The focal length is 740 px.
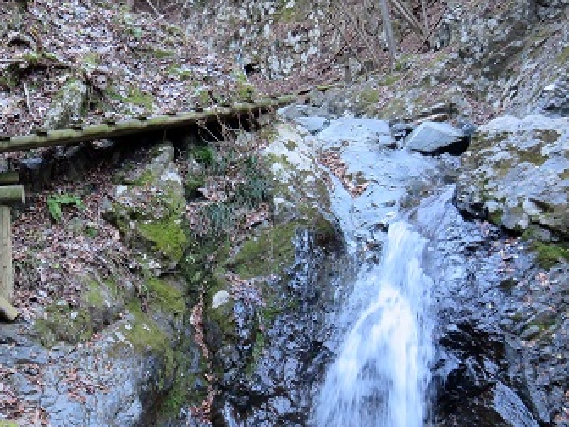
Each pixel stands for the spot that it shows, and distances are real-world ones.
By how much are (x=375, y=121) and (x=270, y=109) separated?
363cm

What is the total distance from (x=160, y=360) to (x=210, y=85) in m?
4.81

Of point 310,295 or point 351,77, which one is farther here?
point 351,77

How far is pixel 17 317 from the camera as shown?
6.56 metres

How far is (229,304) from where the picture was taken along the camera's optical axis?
324 inches

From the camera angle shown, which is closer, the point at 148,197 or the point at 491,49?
the point at 148,197

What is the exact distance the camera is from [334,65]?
65.3 feet

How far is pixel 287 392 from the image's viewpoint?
7918 mm

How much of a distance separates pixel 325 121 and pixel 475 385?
24.6 feet

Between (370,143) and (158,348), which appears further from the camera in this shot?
(370,143)

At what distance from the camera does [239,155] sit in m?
9.61

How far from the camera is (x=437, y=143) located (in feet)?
38.7

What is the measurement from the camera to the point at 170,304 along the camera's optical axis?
7970 mm

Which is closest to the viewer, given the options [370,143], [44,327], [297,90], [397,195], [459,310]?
[44,327]

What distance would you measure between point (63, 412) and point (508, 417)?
4.30 metres

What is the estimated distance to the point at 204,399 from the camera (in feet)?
25.3

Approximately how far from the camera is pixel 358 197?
1054cm

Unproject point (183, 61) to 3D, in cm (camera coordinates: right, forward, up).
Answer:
(-155, 1122, 233)

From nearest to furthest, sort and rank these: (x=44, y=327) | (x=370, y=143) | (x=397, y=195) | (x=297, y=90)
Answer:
(x=44, y=327) < (x=397, y=195) < (x=370, y=143) < (x=297, y=90)

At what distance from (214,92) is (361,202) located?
2.63 meters

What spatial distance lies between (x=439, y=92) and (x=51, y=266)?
29.3 feet

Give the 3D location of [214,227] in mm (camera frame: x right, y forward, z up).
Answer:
(-849, 8851, -173)

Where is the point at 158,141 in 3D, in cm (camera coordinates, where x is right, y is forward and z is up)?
(-161, 930, 92)
